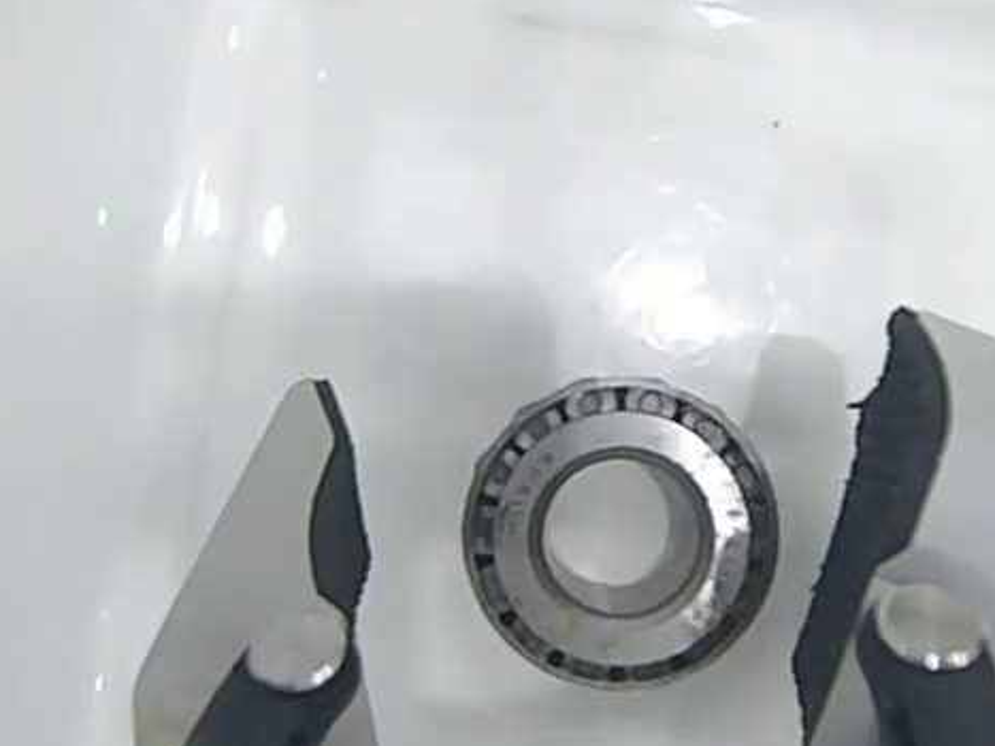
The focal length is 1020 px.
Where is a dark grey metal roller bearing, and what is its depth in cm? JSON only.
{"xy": [621, 516], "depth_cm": 13.3}
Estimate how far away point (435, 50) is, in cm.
13.4
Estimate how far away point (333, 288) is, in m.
0.135
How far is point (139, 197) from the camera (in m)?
0.134
